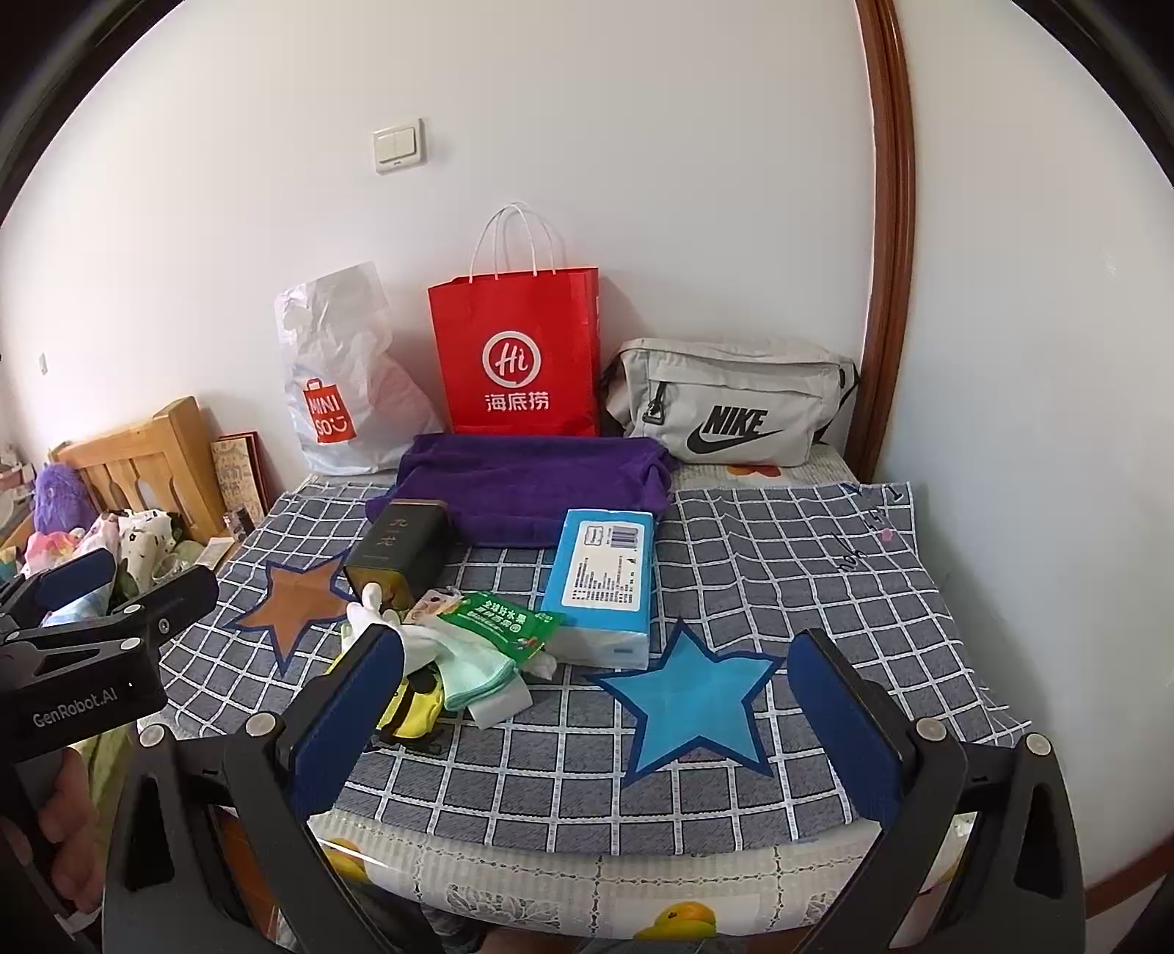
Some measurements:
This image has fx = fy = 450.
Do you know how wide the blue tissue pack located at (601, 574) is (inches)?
Edge to edge, the blue tissue pack located at (601, 574) spans 3.5 inches.
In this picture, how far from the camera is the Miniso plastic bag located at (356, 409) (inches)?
The Miniso plastic bag located at (356, 409) appears at a camera distance of 22.5 inches.
